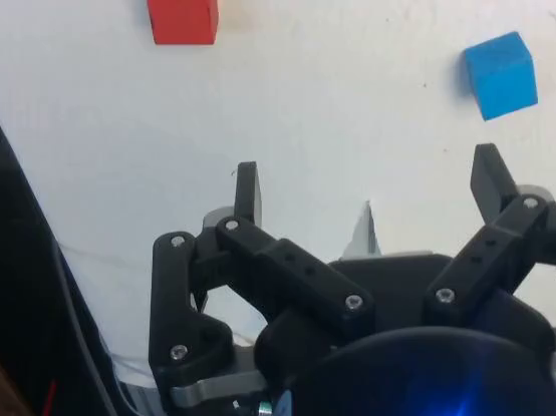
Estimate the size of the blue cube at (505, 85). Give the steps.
Real size ≈ 6.7 cm
Opposite edges: (490, 40), (514, 110)
Apparent size = √((514 − 490)² + (110 − 40)²) = 74 px
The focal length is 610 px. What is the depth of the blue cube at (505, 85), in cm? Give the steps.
Depth = focal length × real size ÷ apparent size = 610 × 6.7 ÷ 74 = 55.2 cm
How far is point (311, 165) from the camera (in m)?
0.660
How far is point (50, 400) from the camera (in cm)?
114.9
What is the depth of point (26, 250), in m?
1.171
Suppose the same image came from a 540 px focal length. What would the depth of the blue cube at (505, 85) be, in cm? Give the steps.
Depth = focal length × real size ÷ apparent size = 540 × 6.7 ÷ 74 = 48.9 cm
